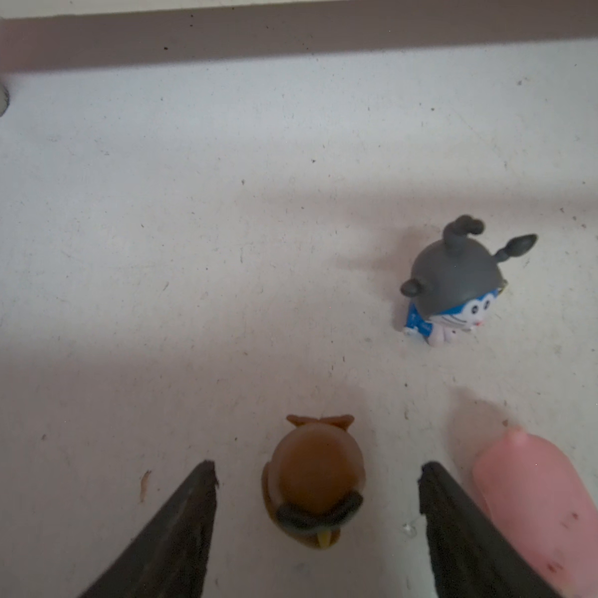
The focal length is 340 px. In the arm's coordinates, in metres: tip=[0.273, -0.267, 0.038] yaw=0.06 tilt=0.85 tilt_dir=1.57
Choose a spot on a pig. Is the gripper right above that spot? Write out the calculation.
Pig: at (530, 492)
Going straight down, the gripper lands at: (317, 482)
Gap right in the image ~ 0.064 m
Gap up in the image ~ -0.004 m
Image right, in the arm's axes = (cos(yaw), sin(yaw)) = (cos(0.06), sin(0.06)) = (0.998, 0.060)
Image up, in the arm's axes = (-sin(yaw), cos(yaw)) = (-0.060, 0.998)
Move = gap right * image right + gap up * image up = 0.064 * (0.998, 0.060) + (-0.004) * (-0.060, 0.998) = (0.064, 0.000) m
Goal = tip + move = (0.273, -0.267) + (0.064, 0.000) = (0.337, -0.267) m
Distance to move = sqrt(0.064**2 + 0.000**2) = 0.064 m
Lined up (within 0.02 m)? 0.064 >= 0.02, so no
